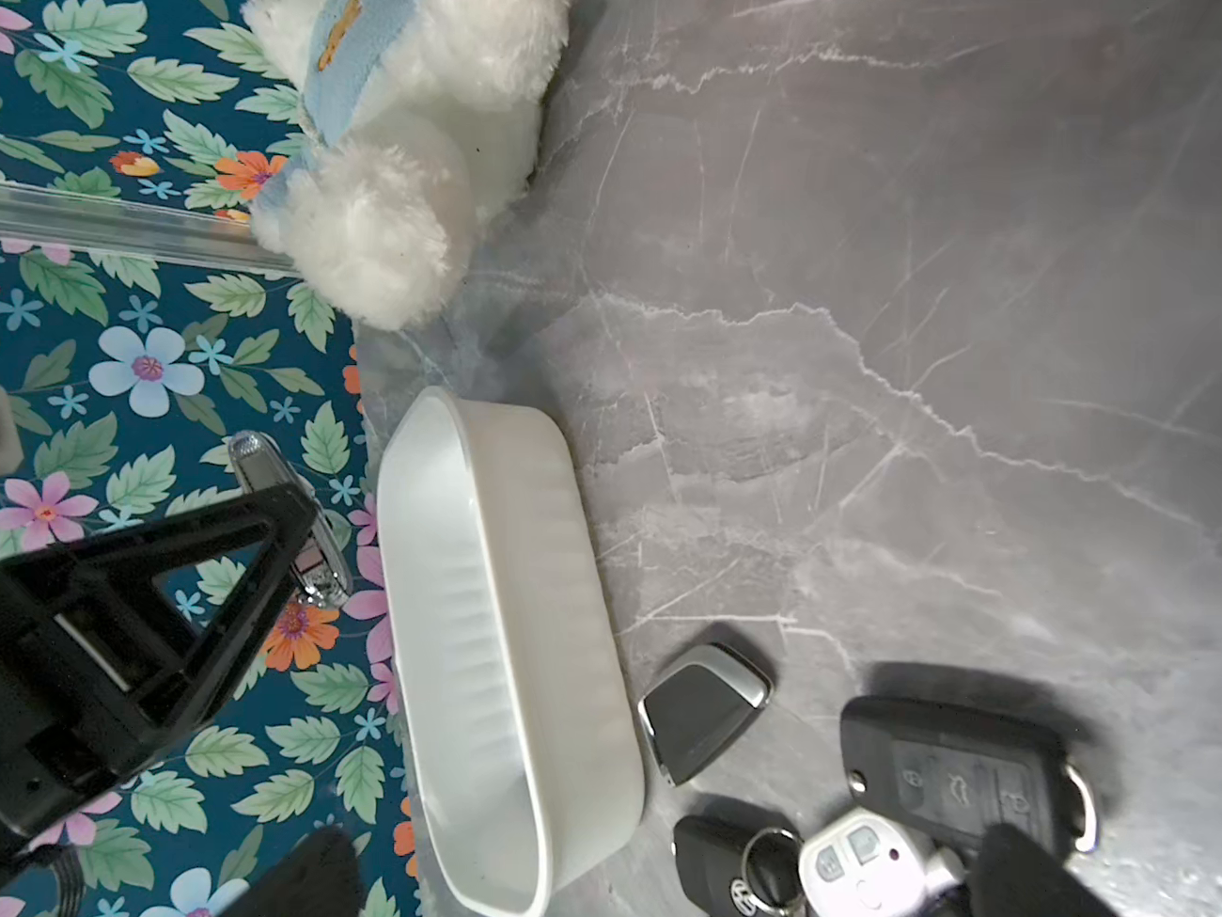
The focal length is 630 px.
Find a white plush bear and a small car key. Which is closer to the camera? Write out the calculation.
White plush bear: at (371, 221), depth ~ 23.6 cm
Small car key: at (954, 769), depth ~ 17.2 cm
Depths: 17.2 < 23.6
Closer to the camera: small car key
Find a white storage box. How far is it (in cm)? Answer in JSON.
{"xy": [528, 766], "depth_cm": 26.2}
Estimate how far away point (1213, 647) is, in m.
0.14
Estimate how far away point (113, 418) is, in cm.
61.1
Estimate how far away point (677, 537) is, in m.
0.28
